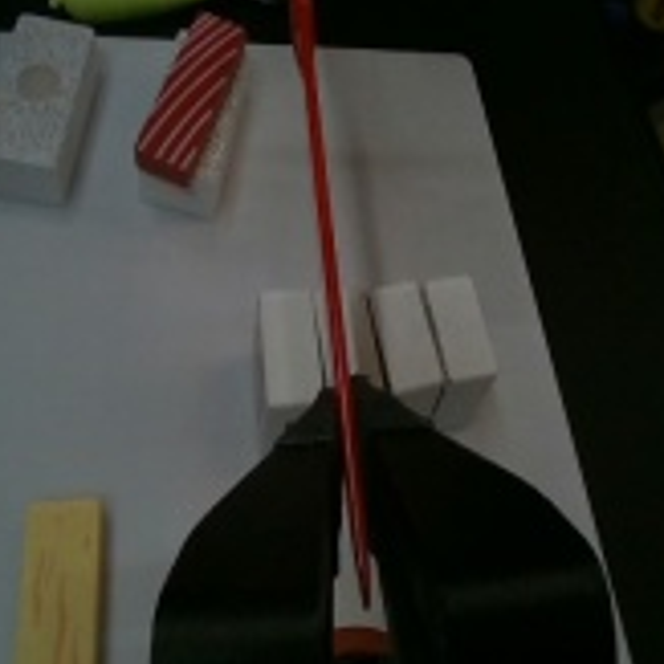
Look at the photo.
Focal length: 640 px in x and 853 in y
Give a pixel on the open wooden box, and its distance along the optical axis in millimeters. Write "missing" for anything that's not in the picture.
missing
